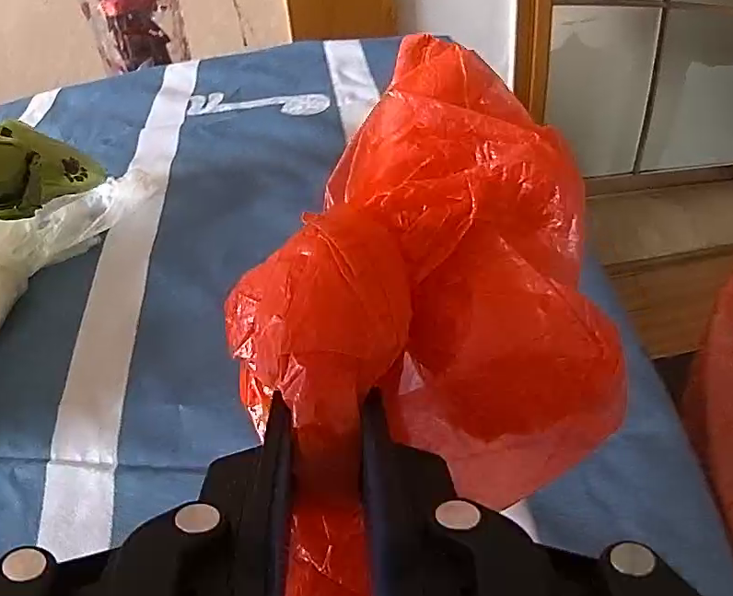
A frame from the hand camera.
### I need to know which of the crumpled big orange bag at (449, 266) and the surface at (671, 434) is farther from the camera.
That's the surface at (671, 434).

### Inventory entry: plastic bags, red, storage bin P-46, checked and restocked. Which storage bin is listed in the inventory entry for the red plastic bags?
The entry lists storage bin P-46.

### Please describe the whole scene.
A black gripper holds a crumpled, see-through red plastic bag over a blue cloth with white stripes. At the left edge are a green plastic item with a dark paw print and some whitish plastic, and more red material shows at the right edge. Behind the cloth are a picture with reddish and dark marks and a wood-framed panel with pale panes.

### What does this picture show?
A black two-fingered gripper is closed around part of a crumpled red plastic bag above a blue and white striped cloth.

